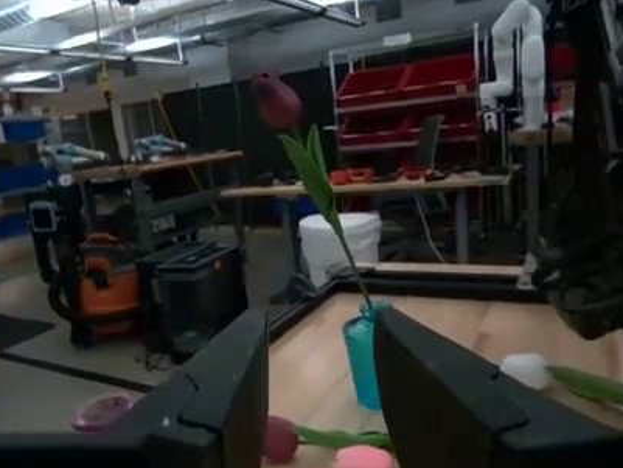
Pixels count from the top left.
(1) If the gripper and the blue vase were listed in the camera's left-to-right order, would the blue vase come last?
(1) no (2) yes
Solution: (2) yes
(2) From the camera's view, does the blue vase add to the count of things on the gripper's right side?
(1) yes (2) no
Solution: (1) yes
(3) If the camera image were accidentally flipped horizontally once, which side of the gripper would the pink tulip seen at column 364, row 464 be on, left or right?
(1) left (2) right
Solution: (1) left
